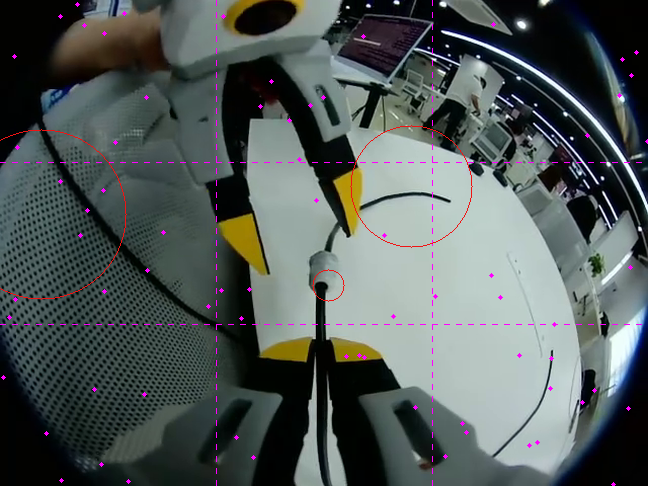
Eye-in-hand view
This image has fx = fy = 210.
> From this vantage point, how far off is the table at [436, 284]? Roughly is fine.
Around 287 millimeters
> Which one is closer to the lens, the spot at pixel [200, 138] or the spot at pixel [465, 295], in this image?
The spot at pixel [200, 138]
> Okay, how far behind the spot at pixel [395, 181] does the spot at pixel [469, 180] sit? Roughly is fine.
Around 149 millimeters
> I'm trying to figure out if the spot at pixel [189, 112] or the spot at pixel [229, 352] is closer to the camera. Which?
The spot at pixel [189, 112]
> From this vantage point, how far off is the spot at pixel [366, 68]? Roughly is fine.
Around 447 millimeters
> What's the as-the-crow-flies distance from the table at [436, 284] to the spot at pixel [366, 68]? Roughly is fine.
Around 589 millimeters
